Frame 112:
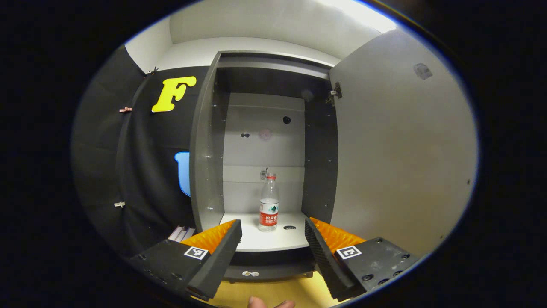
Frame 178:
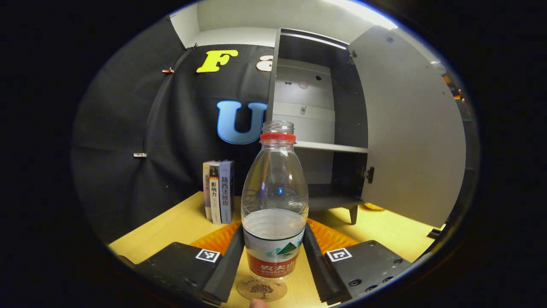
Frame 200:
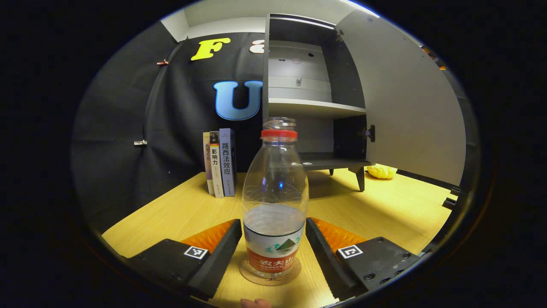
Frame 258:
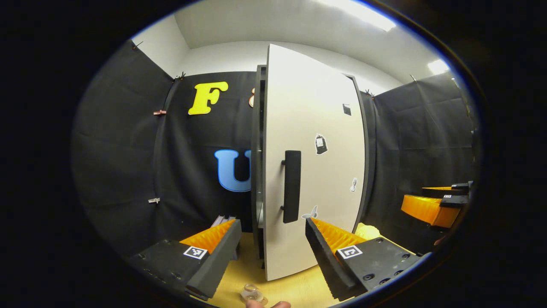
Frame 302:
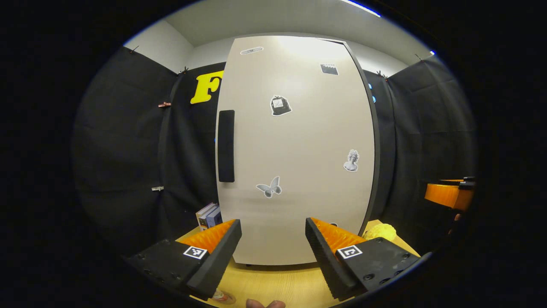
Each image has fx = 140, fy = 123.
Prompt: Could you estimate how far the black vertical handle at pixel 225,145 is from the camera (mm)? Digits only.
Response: 288

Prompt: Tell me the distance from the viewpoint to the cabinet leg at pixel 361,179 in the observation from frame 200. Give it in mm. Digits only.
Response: 431

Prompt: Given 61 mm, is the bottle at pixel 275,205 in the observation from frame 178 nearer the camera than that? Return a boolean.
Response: false

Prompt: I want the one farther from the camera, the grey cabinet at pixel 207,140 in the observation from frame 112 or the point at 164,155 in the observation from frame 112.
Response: point at 164,155 in the observation from frame 112

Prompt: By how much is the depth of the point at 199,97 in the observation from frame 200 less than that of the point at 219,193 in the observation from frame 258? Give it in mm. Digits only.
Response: 126

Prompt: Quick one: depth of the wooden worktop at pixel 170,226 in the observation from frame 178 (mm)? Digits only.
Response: 325

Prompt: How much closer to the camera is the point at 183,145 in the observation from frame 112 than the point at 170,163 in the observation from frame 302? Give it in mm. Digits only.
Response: 168

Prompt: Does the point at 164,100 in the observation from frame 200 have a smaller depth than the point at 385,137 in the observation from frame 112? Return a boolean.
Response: false

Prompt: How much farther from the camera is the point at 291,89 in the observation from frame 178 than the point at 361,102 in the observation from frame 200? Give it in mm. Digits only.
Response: 249

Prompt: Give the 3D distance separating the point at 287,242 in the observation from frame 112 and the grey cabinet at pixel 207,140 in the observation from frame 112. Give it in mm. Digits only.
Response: 404

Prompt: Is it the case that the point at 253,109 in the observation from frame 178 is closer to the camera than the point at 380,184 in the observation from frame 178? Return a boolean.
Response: false

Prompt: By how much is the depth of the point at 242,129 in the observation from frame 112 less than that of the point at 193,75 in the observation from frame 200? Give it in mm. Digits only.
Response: 100

